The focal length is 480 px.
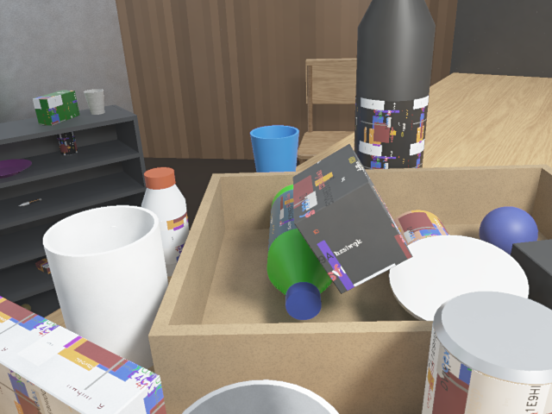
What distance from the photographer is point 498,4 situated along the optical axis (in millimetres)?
1444

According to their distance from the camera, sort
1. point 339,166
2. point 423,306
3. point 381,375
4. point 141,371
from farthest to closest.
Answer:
point 339,166
point 423,306
point 381,375
point 141,371

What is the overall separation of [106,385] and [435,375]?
181 millimetres

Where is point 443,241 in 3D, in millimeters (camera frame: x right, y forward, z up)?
(148, 425, -30)

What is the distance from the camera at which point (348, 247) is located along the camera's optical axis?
14.23 inches

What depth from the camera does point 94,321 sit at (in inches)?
14.28

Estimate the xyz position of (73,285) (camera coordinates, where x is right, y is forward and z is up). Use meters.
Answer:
(-0.148, 0.352, -0.058)

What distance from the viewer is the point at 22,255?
1.821 metres

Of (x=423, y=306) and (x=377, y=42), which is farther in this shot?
(x=377, y=42)

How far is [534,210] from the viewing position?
585mm

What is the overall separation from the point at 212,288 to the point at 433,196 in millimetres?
288

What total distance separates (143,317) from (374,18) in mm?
397

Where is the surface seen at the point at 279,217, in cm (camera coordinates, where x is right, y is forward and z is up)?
(0.3, 50.1, -1.1)

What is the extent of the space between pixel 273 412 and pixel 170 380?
9.9 cm

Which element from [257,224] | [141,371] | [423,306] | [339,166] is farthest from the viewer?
[257,224]

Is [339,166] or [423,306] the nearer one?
[423,306]

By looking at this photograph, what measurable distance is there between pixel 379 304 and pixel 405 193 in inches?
6.94

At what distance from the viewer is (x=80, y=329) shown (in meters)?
0.370

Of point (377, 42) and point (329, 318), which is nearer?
point (329, 318)

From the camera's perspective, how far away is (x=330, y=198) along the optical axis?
356 millimetres

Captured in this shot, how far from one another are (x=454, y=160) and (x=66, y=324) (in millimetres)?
662

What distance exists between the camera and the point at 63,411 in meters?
0.260

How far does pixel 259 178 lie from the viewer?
1.898ft
